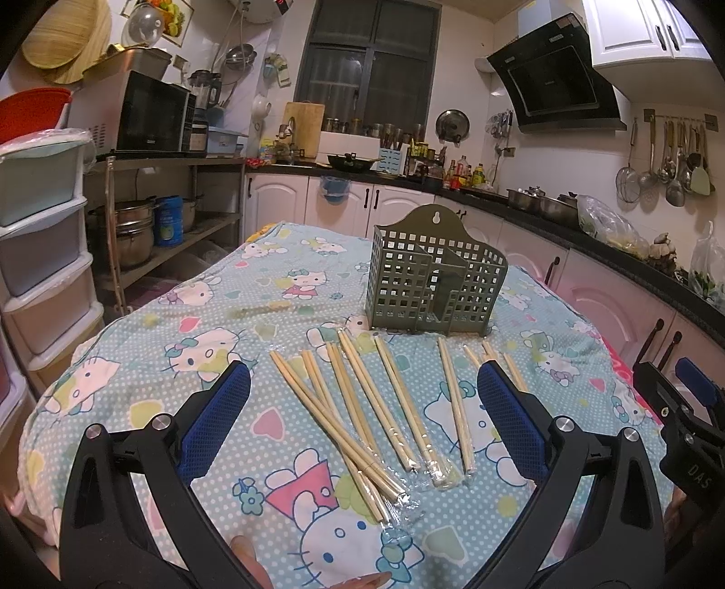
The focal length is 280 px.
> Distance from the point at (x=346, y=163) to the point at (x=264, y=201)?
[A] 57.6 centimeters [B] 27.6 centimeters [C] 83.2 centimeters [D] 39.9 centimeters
A
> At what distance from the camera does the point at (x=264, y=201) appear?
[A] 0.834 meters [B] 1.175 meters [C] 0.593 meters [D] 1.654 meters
D
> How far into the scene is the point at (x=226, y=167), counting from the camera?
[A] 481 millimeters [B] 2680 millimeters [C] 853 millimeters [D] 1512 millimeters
D
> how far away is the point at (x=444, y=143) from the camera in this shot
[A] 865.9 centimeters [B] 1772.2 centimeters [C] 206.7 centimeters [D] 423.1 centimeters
C
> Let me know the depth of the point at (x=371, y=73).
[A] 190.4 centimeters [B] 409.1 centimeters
A
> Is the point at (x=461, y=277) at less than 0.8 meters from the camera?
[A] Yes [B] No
A
